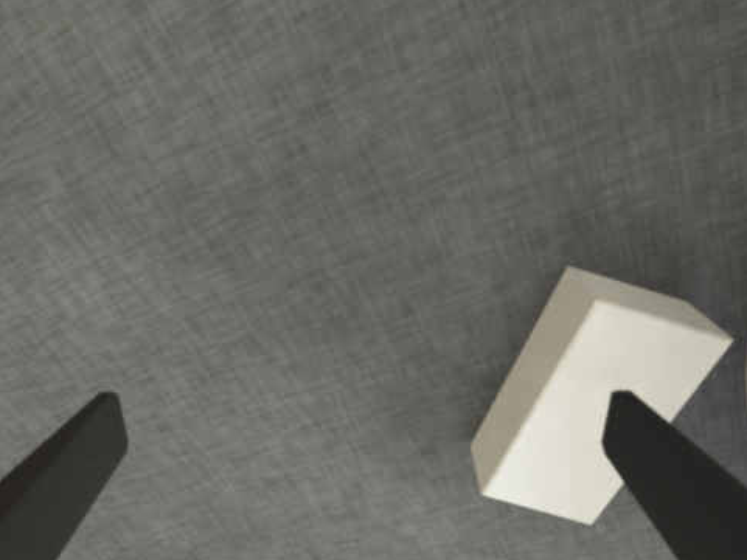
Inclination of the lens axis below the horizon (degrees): 65
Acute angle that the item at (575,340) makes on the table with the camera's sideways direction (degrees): 73
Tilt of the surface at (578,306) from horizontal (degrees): 90
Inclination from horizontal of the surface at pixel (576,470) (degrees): 0
